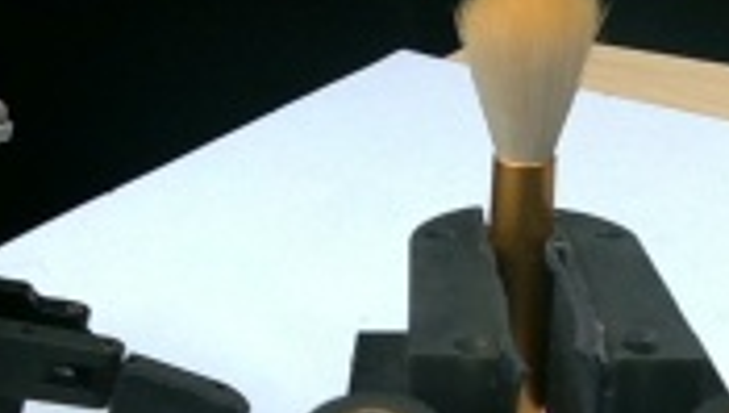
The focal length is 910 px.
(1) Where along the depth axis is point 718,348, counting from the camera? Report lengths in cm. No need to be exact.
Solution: Point 718,348 sits about 33 cm away.
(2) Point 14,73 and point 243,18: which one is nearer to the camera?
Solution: Point 14,73, I think.
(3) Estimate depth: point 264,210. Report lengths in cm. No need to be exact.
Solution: I'd estimate 52 cm.
